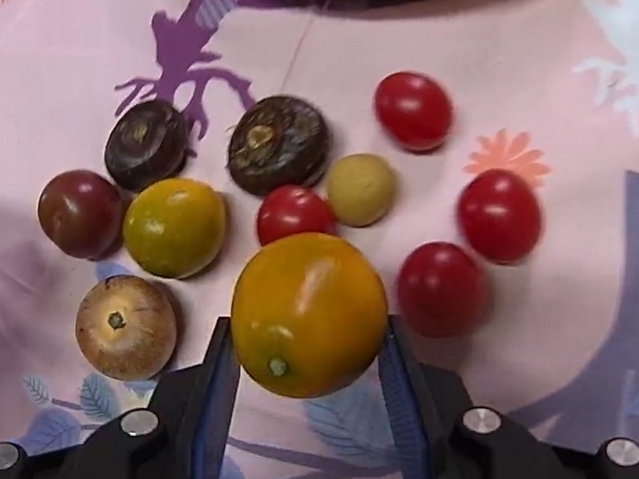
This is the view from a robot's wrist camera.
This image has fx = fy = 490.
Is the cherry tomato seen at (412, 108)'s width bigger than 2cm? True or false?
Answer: true
